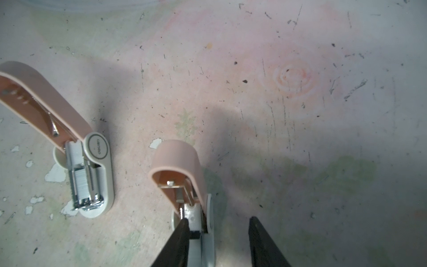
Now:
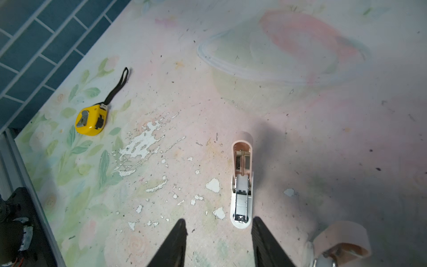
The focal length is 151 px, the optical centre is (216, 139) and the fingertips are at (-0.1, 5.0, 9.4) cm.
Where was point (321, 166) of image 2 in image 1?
[187, 99]
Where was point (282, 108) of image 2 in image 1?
[133, 40]
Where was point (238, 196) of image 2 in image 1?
[78, 174]
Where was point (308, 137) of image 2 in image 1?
[169, 68]
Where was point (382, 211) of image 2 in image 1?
[255, 127]
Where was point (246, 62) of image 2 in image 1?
out of view
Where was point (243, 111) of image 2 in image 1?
[84, 57]
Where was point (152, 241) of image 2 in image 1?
out of view
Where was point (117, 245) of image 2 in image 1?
out of view
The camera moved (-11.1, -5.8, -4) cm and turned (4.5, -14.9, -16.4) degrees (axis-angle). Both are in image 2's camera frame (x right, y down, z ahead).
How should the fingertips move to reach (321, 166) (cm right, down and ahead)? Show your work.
Match in image 1: (187, 99)
Lens distortion: small
Without the rotation = (187, 99) rotated by (-4.5, 14.9, 16.4) degrees = (237, 111)
Disparity in x = 237 - 321 = -84 px
Pixels from centre = 237 - 216 = 21 px
Depth = (focal length · move right - pixels from centre · move ahead) / disparity = (151 · (-11.1) - 21 · (-4)) / (-84) = (-1676.1 - (-84)) / (-84) = -1592.1 / (-84) = 19.0 cm
Right of the camera ≈ 13.1 cm
Down from the camera ≈ 3.2 cm
Offset = (right, down, depth) - fingertips = (13.1, 3.2, 19.0) - (-0.1, 5.0, 9.4) = (13.2, -1.8, 9.6) cm
Between the fingers? no
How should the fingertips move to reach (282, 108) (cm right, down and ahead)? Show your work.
Match in image 1: (133, 40)
Lens distortion: small
Without the rotation = (133, 40) rotated by (-4.5, 14.9, 16.4) degrees = (206, 51)
Disparity in x = 206 - 282 = -76 px
Pixels from centre = 206 - 216 = -10 px
Depth = (focal length · move right - pixels from centre · move ahead) / disparity = (151 · (-11.1) - (-10) · (-4)) / (-76) = (-1676.1 - 40) / (-76) = -1716.1 / (-76) = 22.6 cm
Right of the camera ≈ 9.8 cm
Down from the camera ≈ -4.3 cm
Offset = (right, down, depth) - fingertips = (9.8, -4.3, 22.6) - (-0.1, 5.0, 9.4) = (9.9, -9.3, 13.2) cm
Between the fingers? no
